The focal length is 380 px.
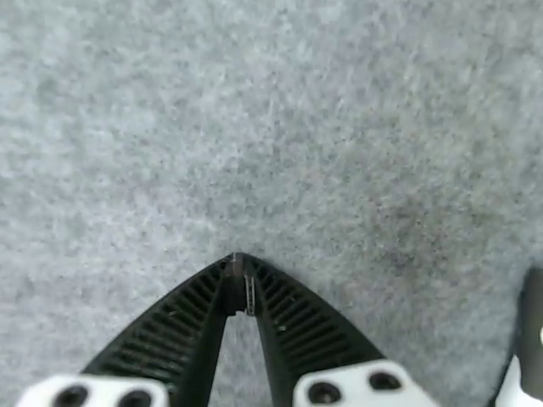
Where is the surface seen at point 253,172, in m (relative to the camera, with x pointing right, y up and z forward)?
(-0.003, 0.008, 0.110)

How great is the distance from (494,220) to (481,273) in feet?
0.059

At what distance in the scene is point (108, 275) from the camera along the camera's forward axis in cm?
11.7

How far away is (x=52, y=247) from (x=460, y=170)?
0.121 meters

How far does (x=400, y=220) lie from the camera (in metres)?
0.117

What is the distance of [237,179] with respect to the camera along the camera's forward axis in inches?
4.36

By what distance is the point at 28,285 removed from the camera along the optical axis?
116 mm

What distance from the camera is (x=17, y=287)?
11.6 centimetres

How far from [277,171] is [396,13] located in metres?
0.051

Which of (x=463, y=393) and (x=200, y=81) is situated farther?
(x=463, y=393)

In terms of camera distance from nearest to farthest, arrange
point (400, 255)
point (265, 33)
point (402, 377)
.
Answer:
point (402, 377) → point (265, 33) → point (400, 255)

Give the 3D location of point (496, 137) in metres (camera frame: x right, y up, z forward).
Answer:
(0.067, 0.018, 0.111)

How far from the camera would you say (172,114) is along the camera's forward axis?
0.343 ft

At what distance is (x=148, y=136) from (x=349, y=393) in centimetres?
7.9

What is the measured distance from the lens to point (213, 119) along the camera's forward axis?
0.105 metres

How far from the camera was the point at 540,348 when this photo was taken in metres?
0.123

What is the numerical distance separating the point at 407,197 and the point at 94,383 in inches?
3.65

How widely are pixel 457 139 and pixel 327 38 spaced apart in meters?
0.047

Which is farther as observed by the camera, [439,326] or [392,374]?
[439,326]

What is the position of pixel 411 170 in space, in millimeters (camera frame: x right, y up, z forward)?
(43, 8, 113)

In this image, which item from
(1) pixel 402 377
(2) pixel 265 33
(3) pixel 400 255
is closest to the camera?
(1) pixel 402 377

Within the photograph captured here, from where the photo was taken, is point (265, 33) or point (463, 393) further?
point (463, 393)

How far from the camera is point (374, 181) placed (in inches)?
4.45
